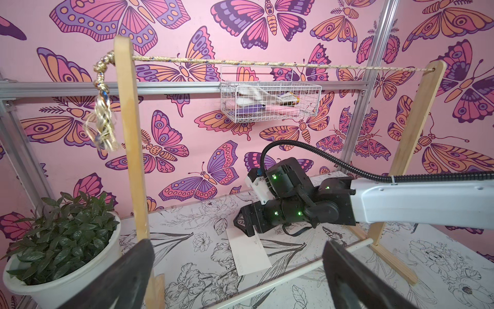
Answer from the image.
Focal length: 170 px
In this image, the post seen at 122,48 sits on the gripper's left.
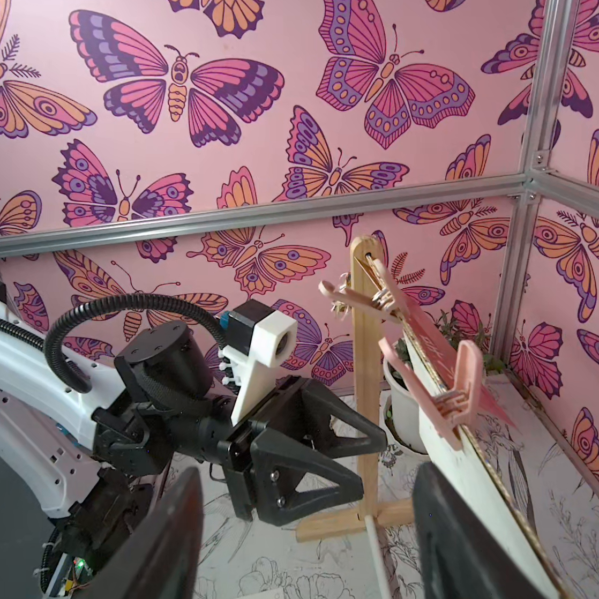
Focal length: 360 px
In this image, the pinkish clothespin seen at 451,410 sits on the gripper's right.
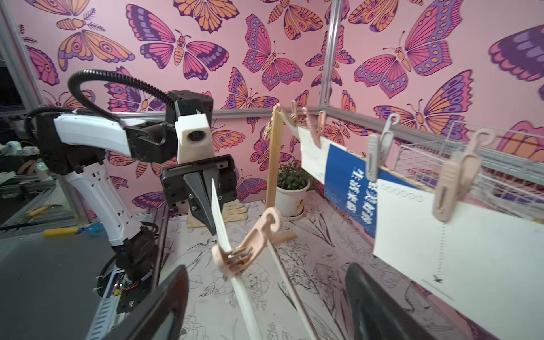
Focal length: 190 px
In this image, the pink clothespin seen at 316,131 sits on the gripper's right.
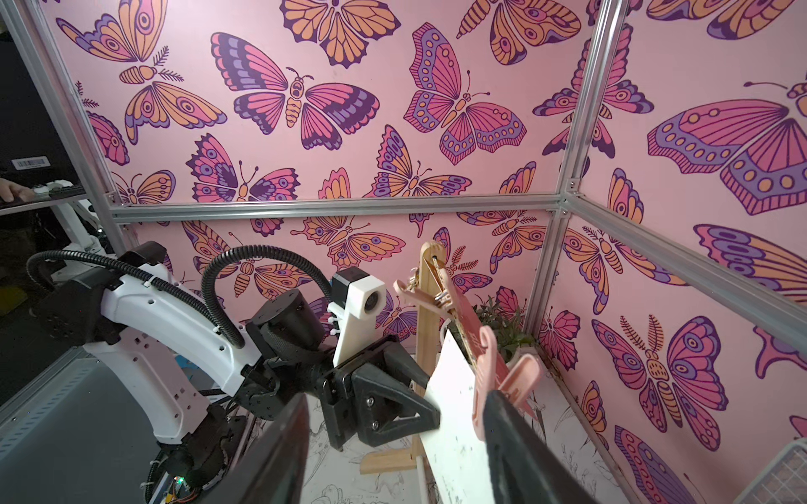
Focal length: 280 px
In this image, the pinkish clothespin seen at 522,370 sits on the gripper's right.
